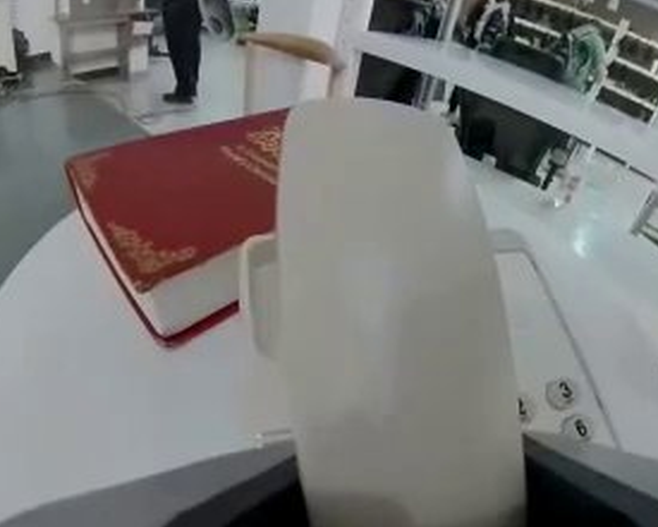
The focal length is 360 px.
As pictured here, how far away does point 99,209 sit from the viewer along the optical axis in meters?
0.210

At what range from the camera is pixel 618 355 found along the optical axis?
214 millimetres

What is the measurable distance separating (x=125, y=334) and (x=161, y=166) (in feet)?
0.392

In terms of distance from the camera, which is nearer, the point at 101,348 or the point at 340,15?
the point at 101,348

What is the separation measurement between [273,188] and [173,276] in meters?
0.100

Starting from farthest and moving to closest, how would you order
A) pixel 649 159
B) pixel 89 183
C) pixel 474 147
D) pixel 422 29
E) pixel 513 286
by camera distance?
pixel 474 147
pixel 422 29
pixel 649 159
pixel 89 183
pixel 513 286

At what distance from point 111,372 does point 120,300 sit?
0.052 meters

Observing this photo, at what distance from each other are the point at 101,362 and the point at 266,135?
0.716ft

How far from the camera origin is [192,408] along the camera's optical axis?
0.181 meters

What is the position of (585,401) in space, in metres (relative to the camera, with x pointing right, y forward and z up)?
(0.116, 0.134, -0.067)

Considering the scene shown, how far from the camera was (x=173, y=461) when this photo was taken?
159 mm

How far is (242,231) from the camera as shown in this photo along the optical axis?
21.0cm

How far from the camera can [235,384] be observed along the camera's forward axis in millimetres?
194

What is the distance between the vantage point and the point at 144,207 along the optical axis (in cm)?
21.8

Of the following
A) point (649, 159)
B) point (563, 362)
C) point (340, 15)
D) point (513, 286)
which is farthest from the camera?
point (340, 15)

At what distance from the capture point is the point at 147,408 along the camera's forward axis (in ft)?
0.583

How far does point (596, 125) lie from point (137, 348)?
0.847m

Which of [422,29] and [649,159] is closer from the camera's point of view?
[649,159]

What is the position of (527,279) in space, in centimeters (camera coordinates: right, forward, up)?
(10.7, 17.6, -0.9)

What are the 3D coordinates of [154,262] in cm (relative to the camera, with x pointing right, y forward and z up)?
(-8.8, 18.2, 0.0)

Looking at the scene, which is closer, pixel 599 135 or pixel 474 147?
pixel 599 135

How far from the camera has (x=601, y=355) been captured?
214 millimetres

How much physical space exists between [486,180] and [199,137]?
119.9 centimetres
